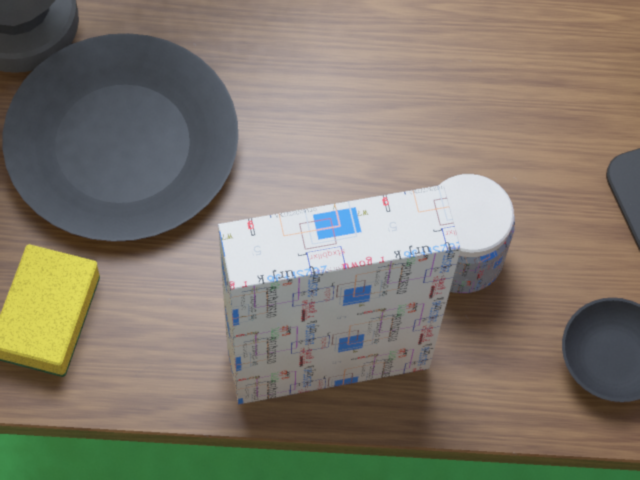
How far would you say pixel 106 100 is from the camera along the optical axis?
1.647m

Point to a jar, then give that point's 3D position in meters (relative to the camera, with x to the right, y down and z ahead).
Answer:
(479,230), at (0.150, -0.009, 1.492)

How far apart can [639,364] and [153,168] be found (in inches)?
20.53

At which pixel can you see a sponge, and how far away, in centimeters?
(46,309), 151.5 centimeters

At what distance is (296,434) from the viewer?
150.7 cm

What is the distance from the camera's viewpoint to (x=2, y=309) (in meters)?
1.516

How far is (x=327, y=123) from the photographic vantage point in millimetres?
1648

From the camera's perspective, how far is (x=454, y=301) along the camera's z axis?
1.568 meters

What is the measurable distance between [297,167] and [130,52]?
0.215 metres

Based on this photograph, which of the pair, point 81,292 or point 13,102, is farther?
point 13,102

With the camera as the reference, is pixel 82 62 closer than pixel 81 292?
No

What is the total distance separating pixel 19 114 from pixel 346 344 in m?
0.441

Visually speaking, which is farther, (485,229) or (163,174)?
(163,174)

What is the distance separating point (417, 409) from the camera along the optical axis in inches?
59.88

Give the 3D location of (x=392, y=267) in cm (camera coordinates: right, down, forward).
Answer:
(5.9, 2.2, 128.8)

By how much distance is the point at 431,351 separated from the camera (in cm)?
149.4

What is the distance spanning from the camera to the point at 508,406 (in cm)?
152.5

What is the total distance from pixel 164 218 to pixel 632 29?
21.46 inches

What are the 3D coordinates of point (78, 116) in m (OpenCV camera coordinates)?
(-0.249, -0.127, 1.639)
